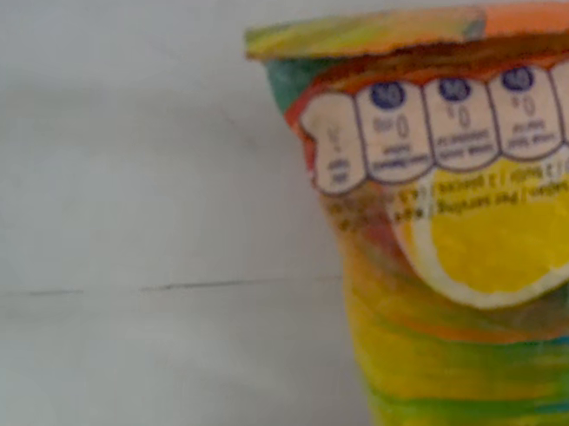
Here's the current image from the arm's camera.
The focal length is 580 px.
the spot at (240, 290) depth estimate: 4 inches
the spot at (480, 380) depth (from camera): 3 inches
camera depth of the spot at (441, 188): 3 inches
